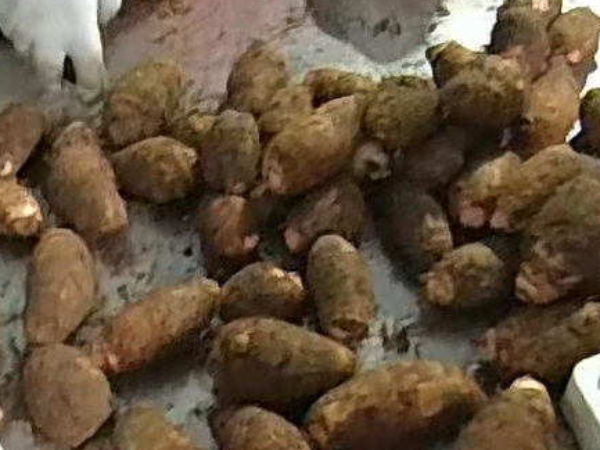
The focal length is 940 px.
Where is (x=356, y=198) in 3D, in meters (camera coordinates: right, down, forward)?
(0.044, -0.020, 0.723)

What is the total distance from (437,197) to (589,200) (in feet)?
0.38

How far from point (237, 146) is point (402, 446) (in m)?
0.25

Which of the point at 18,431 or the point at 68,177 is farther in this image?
the point at 68,177

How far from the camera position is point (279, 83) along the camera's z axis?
79.3cm

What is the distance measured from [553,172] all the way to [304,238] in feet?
0.62

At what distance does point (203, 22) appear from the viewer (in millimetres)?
904

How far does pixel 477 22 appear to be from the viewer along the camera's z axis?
0.89 m

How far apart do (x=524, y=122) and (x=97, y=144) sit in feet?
1.12

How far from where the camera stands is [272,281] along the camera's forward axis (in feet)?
2.18

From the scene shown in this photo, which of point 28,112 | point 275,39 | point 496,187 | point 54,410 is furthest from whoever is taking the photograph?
point 275,39

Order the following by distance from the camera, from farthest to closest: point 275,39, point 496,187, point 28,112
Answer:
point 275,39, point 28,112, point 496,187

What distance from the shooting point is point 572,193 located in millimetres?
664

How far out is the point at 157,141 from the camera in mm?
743

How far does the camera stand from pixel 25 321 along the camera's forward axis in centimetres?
67.6

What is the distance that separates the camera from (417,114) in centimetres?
72.3

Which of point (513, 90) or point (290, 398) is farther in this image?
point (513, 90)

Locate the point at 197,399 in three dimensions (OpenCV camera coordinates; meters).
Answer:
(-0.072, 0.123, 0.657)

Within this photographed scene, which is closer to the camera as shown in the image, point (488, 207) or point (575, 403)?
point (575, 403)

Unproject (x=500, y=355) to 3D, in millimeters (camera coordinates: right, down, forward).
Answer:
(136, 88, 639)

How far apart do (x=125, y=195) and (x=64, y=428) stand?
21.9 centimetres

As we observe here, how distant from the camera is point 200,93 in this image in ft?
2.77

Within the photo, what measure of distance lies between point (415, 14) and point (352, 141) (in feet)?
0.84
